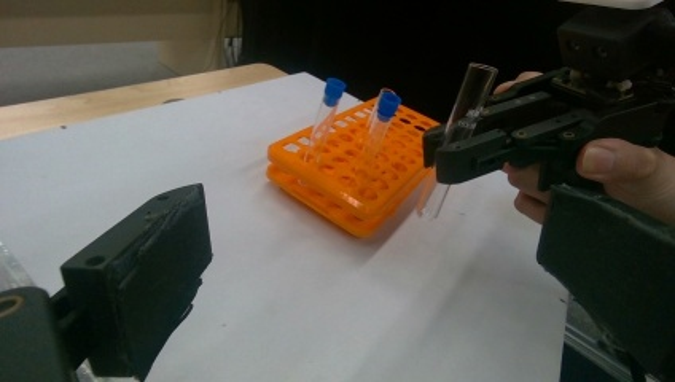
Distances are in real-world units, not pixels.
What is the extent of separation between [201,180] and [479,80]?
26.7 cm

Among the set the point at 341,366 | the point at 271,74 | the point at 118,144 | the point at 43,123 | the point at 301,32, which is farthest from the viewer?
the point at 301,32

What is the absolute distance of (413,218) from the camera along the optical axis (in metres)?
0.374

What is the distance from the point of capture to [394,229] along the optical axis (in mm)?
351

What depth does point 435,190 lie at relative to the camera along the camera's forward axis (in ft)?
0.666

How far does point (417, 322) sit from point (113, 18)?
1.643 m

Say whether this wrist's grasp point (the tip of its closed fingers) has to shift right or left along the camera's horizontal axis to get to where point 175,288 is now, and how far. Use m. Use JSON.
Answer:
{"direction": "left", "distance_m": 0.045}

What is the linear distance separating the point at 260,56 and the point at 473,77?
4.549 feet

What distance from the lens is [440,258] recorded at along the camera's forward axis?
13.18 inches

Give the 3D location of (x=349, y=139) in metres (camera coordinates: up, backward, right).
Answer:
(0.057, -0.383, 0.013)

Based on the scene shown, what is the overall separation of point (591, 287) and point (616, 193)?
17.6 cm

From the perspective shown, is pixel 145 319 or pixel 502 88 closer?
pixel 145 319

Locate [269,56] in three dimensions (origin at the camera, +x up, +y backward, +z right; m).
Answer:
(0.555, -1.421, -0.278)

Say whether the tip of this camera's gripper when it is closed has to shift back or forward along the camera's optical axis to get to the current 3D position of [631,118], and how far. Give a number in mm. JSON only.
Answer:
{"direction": "forward", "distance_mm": 67}

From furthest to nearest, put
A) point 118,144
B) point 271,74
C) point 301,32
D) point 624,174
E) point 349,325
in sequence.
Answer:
point 301,32
point 271,74
point 118,144
point 349,325
point 624,174

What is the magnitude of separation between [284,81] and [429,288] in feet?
1.396

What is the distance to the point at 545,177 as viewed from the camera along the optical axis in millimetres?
197

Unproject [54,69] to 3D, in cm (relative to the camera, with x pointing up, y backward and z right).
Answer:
(60.9, -171.0, -140.9)

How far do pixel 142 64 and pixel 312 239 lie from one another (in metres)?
2.144

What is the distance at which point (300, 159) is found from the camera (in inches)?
12.67

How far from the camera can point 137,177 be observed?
0.323 m

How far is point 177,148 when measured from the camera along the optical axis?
37.2 cm

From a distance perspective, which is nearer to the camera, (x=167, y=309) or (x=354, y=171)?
(x=167, y=309)

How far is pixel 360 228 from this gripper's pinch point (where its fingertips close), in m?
0.202

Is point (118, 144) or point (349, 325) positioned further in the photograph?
point (118, 144)

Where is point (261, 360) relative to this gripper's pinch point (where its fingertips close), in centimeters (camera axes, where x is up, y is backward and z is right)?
(-10.6, -10.9, -5.8)

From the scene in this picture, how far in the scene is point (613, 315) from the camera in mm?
72
